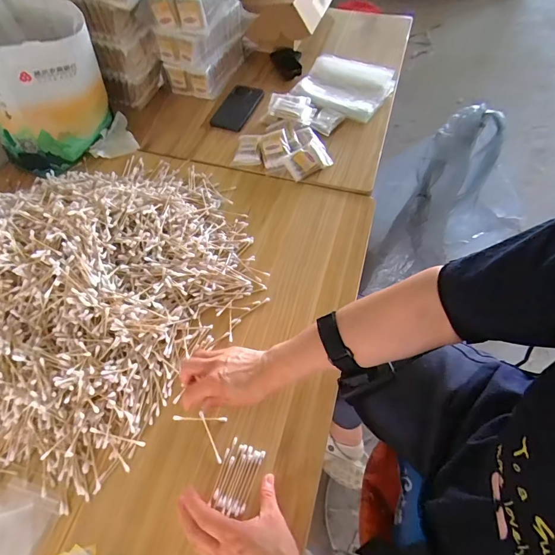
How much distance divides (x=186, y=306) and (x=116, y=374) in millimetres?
143

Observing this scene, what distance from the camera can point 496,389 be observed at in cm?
41.5

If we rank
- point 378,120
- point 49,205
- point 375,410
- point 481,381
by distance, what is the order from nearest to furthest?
point 481,381 < point 375,410 < point 49,205 < point 378,120

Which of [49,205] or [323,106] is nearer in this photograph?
[49,205]

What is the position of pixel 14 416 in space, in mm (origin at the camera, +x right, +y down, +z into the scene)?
(-351, 186, 480)

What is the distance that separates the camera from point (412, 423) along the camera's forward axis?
0.499 meters

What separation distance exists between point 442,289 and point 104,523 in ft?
1.591

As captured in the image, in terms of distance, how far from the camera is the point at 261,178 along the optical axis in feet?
2.487

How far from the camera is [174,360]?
1.799 ft

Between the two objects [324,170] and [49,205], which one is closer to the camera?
[49,205]

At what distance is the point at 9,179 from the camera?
2.520ft

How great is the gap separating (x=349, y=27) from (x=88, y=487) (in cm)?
131.5

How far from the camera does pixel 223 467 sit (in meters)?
0.474

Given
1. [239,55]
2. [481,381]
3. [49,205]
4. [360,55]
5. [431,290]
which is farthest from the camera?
[360,55]

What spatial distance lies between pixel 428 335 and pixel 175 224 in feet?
1.527

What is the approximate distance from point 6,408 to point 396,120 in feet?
5.101

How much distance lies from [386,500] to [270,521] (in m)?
0.203

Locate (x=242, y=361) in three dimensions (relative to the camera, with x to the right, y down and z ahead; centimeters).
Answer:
(-4.5, 11.0, 47.0)

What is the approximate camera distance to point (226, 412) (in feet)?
1.675

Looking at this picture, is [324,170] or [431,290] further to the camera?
[324,170]

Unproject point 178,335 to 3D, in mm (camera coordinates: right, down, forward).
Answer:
(-155, 91, 562)

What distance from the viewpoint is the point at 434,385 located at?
494 mm

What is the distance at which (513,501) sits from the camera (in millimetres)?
248
